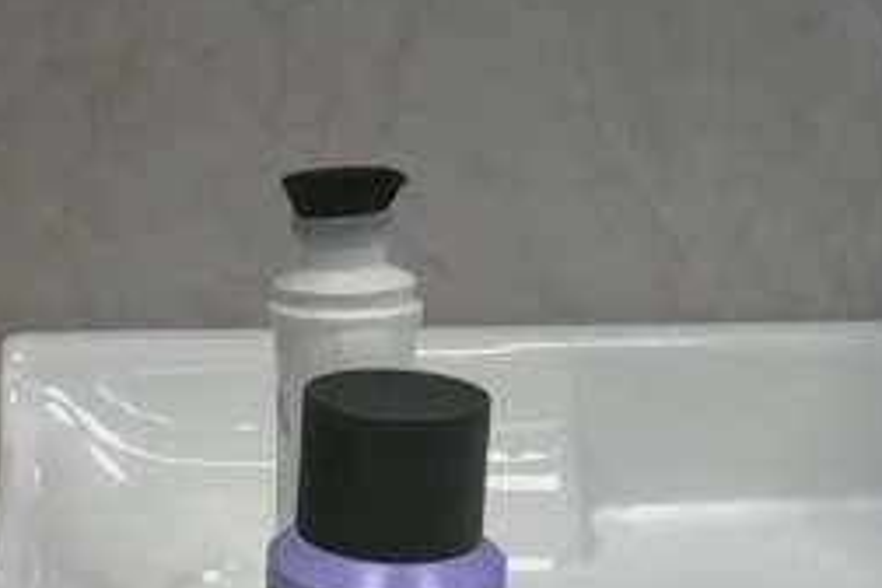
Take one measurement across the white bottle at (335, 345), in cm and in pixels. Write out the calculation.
True size ≈ 3.6 cm
Edge pixels: (275, 347), (415, 344)
Size in the image = √((415 - 275)² + (347 - 344)²) = 140 px
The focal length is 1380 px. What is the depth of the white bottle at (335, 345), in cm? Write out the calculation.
Depth = focal length · true size / size in the image = 1380 · 3.6 / 140 = 35.5 cm
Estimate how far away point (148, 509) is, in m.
0.483
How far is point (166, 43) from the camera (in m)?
0.495
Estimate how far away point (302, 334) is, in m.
0.348
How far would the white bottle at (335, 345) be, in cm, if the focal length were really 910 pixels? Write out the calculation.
Depth = focal length · true size / size in the image = 910 · 3.6 / 140 = 23.4 cm
